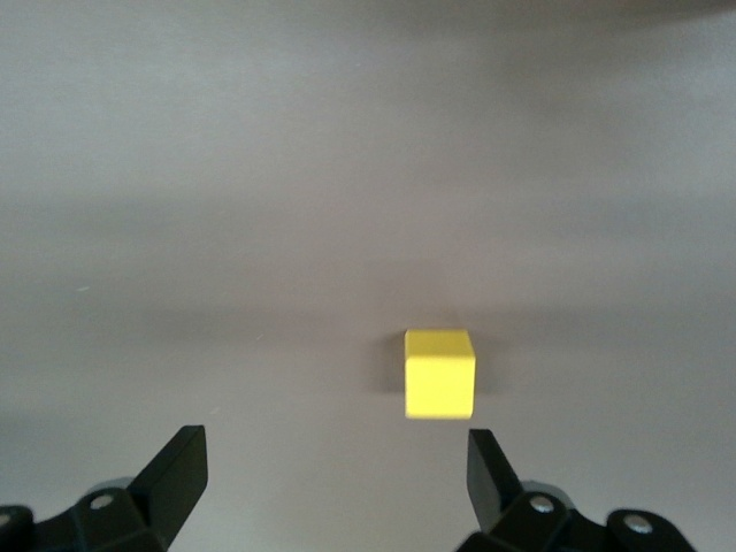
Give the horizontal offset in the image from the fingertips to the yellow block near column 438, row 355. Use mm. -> Maybe 61 mm right.
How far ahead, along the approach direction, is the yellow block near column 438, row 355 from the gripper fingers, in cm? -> Something like 16 cm.
